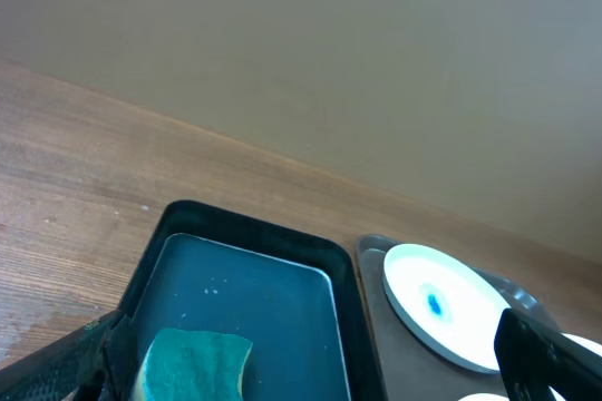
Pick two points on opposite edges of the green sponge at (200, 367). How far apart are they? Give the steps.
True size ≈ 6.2 cm
Endpoints: (142, 363), (243, 371)
Apparent size = √((243 - 142)² + (371 - 363)²) = 101 px
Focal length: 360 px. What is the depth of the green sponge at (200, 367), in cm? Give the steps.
Depth = focal length × true size / apparent size = 360 × 6.2 / 101 = 22.1 cm
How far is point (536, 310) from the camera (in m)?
0.527
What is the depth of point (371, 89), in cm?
58.1
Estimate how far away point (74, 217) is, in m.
0.324
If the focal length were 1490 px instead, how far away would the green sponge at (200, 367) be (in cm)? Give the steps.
Depth = focal length × true size / apparent size = 1490 × 6.2 / 101 = 91.5 cm
